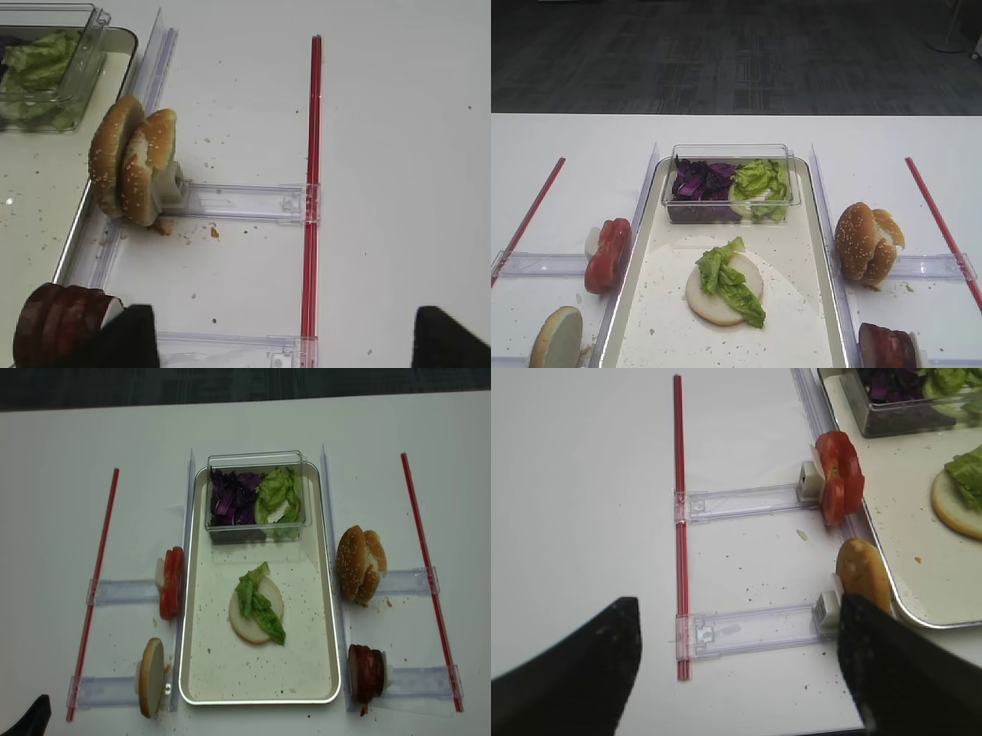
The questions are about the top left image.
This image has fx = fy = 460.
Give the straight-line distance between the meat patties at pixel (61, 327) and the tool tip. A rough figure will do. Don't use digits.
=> twenty centimetres
